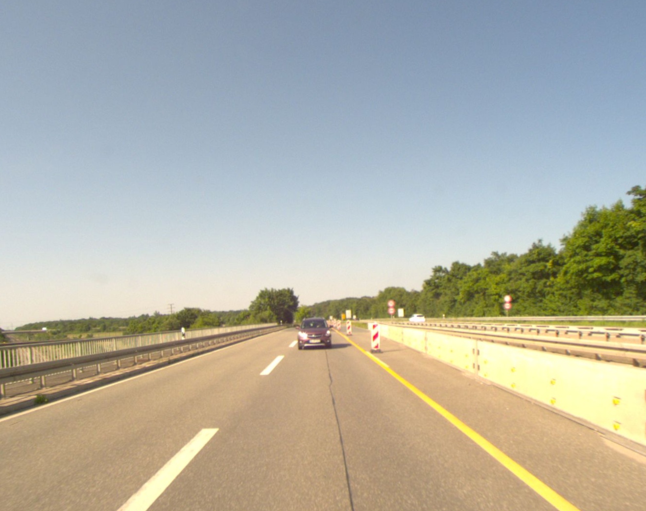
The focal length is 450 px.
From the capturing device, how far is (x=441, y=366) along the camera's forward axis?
13163 mm

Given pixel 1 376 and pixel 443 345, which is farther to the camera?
pixel 443 345

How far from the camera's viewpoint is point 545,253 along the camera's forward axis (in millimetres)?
46001

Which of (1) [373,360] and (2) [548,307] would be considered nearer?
(1) [373,360]

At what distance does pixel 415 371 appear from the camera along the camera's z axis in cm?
1244

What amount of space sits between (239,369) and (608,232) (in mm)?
31625

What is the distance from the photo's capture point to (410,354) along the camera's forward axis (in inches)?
688

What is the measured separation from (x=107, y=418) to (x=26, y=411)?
1951 mm

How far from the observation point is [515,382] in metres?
7.59

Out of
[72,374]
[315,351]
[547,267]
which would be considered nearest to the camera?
[72,374]

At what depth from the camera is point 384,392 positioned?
30.2ft

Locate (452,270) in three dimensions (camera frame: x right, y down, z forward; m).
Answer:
(22.47, 3.09, 78.05)

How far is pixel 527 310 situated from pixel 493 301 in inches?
631

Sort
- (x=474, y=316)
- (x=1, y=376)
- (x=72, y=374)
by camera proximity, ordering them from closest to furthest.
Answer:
(x=1, y=376) → (x=72, y=374) → (x=474, y=316)

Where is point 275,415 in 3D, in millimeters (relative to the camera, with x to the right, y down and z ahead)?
(-814, 2745, 7313)

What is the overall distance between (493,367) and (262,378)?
6.16m

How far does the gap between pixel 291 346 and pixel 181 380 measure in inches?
503

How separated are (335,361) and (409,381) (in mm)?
5374

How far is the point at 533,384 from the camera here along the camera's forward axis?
22.9 ft

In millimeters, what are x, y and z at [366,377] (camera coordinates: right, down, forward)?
(1145, 3283, 11540)

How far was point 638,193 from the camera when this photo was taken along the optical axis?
31427mm

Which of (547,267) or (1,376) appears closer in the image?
(1,376)

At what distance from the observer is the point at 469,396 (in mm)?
8527
